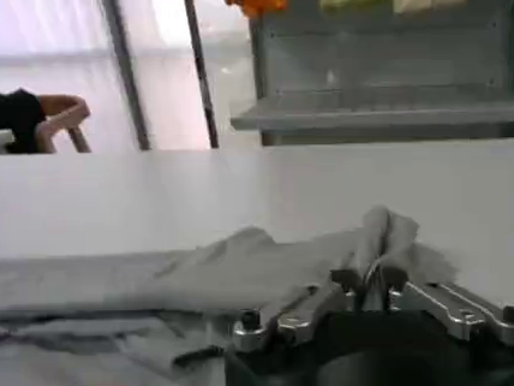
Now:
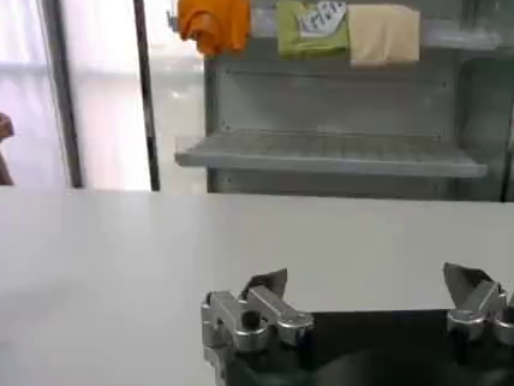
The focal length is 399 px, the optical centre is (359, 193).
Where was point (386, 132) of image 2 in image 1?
[435, 82]
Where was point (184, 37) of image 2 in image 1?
[229, 3]
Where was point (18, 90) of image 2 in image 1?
[88, 75]
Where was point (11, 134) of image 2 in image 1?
[88, 114]
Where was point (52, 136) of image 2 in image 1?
[121, 115]
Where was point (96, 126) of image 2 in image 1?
[158, 102]
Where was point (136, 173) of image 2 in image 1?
[197, 143]
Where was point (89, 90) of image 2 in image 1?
[148, 67]
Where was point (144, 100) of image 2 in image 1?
[199, 73]
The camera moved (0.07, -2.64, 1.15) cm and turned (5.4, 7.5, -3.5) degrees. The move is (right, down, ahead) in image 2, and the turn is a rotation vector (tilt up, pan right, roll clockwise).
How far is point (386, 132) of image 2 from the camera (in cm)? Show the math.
In image 1: (435, 82)
Lens distortion: small
With the camera's turn undone = (435, 82) rotated by (-5.4, -7.5, 3.5) degrees = (386, 126)
Parallax in y = 126 - 132 = -6 px, too small to triangulate
Depth ≈ 151.2 cm
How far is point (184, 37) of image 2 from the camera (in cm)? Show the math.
In image 1: (229, 3)
Lens distortion: small
With the camera's turn undone = (229, 3) rotated by (-5.4, -7.5, 3.5) degrees = (186, 30)
Parallax in y = 30 - 37 = -7 px, too small to triangulate
Depth ≈ 105.4 cm
